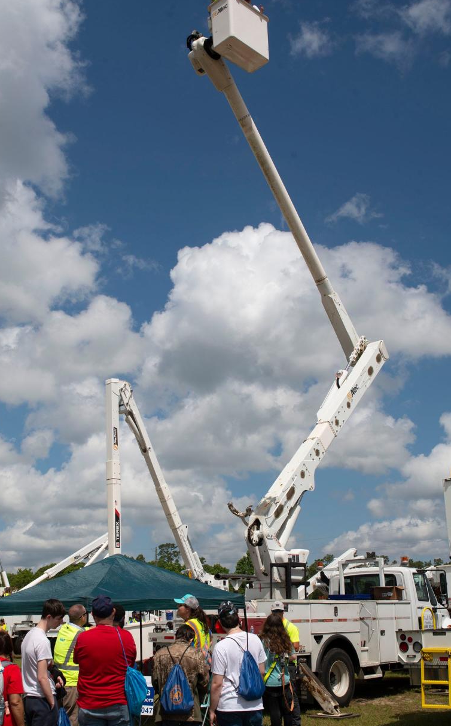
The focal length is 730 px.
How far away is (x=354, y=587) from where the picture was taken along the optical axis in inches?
590

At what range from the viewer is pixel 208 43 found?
15706mm

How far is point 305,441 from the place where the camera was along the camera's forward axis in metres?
16.2

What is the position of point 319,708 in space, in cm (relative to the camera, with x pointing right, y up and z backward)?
(161, -593, -1232)

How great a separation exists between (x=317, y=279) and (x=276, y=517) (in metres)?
6.28

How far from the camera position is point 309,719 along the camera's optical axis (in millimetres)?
11302

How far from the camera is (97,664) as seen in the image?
609 cm

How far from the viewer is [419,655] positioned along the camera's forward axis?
1217cm

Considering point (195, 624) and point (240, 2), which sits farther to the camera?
point (240, 2)

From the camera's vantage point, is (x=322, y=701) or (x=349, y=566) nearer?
(x=322, y=701)

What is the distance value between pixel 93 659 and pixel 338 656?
7.38 metres

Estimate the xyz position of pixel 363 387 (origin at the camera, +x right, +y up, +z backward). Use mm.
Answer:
(3341, -603, -17724)

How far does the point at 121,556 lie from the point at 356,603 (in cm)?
443

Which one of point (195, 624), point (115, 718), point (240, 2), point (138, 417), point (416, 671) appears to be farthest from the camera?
point (138, 417)

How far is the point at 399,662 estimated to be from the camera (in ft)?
44.7

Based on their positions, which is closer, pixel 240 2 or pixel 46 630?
pixel 46 630

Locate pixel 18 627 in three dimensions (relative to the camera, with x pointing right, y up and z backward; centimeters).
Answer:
(-592, -755, -2060)

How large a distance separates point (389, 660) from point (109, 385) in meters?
12.7

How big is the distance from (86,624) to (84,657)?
282 cm

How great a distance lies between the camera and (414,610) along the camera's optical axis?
14034 mm

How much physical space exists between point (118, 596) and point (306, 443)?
5.91 m

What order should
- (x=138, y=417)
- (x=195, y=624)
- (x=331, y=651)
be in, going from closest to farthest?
(x=195, y=624), (x=331, y=651), (x=138, y=417)

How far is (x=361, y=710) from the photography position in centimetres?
1218
